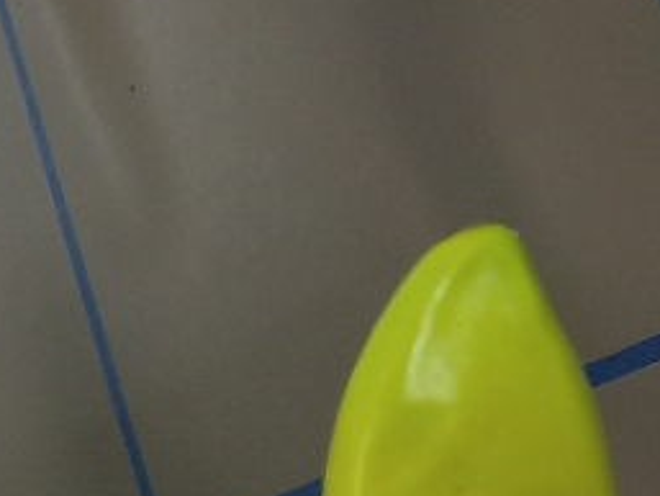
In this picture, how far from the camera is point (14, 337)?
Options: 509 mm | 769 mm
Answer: 769 mm
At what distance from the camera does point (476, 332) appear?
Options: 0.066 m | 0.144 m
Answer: 0.144 m
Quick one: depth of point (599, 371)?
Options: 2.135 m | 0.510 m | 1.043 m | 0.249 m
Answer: 0.510 m
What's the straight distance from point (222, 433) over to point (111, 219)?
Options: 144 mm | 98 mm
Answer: 144 mm
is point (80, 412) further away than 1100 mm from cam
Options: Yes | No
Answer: No
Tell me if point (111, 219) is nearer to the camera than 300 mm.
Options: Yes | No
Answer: No
